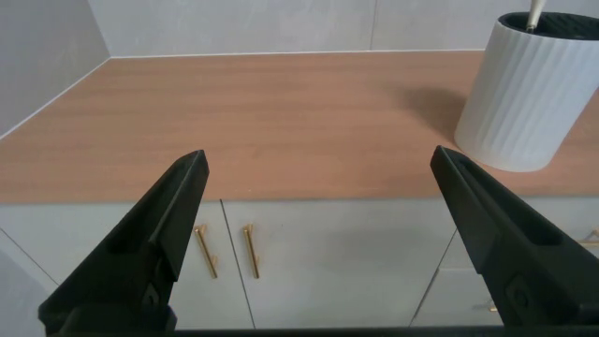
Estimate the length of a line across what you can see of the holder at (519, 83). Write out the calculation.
Physical span ≈ 14.1 cm
Opposite edges: (479, 68), (584, 107)
Span in pixels = √((584 - 479)² + (107 - 68)²) = 112 px
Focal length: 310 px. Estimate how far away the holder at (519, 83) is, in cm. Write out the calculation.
Depth = focal length · physical span / span in pixels = 310 · 14.1 / 112 = 39.0 cm
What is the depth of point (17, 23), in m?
0.603
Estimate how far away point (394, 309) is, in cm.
72.7
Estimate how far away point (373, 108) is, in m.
0.616
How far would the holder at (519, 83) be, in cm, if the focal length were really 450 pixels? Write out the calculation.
Depth = focal length · physical span / span in pixels = 450 · 14.1 / 112 = 56.7 cm
